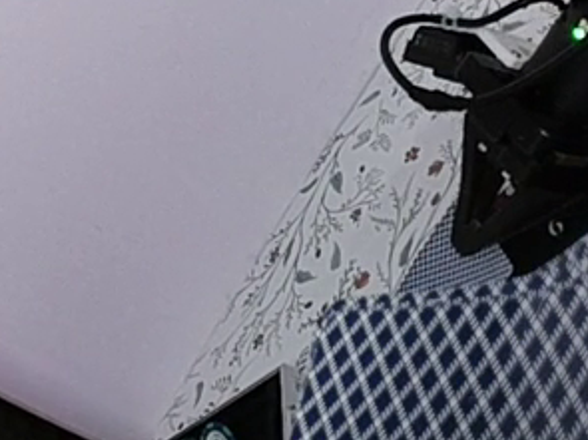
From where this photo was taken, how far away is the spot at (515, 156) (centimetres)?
28.6 centimetres.
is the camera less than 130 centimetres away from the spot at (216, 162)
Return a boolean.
True
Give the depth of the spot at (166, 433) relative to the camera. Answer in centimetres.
65.0 centimetres.
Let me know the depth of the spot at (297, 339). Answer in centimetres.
55.4 centimetres.
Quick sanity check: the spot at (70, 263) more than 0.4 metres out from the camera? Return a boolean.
True
